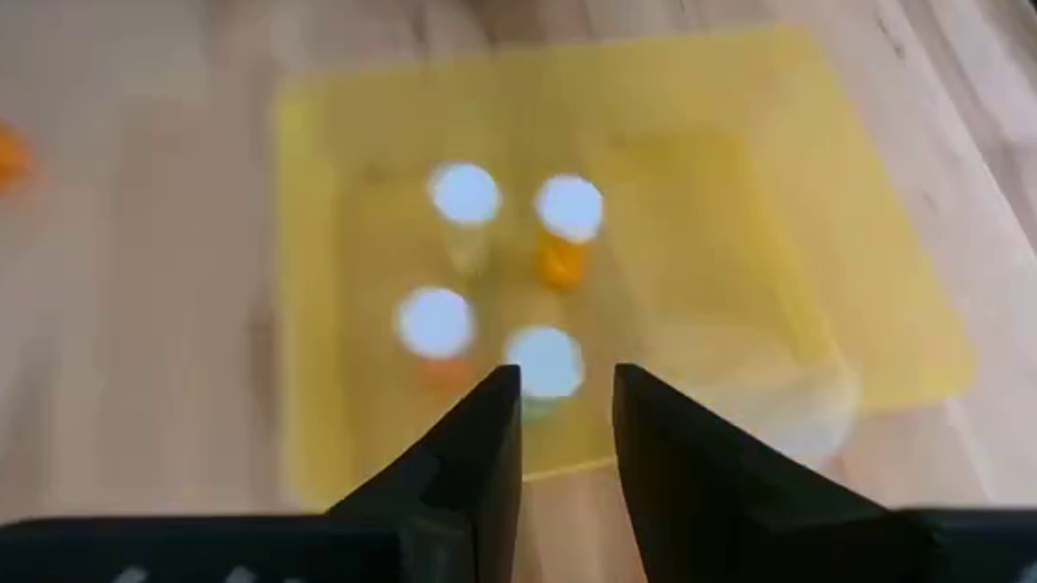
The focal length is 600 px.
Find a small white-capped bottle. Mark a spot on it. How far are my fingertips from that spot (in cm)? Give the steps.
Where the fingertips would meet: pixel (579, 385), depth ≈ 10.9 cm
Small white-capped bottle: pixel (545, 363), depth ≈ 21.1 cm
Forward = object depth − fingertip depth = 21.1 − 10.9 = 10.2 cm
Right of the fingertips ≈ -0.2 cm
Down from the fingertips ≈ 1.0 cm
Total distance = √(forward² + right² + down²) = √(10.2² + (-0.2)² + 1.0²) = 10.3 cm
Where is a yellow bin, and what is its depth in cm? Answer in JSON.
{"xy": [658, 230], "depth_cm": 31.0}
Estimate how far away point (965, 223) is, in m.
0.324
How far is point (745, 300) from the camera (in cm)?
29.7
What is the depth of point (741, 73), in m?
0.300
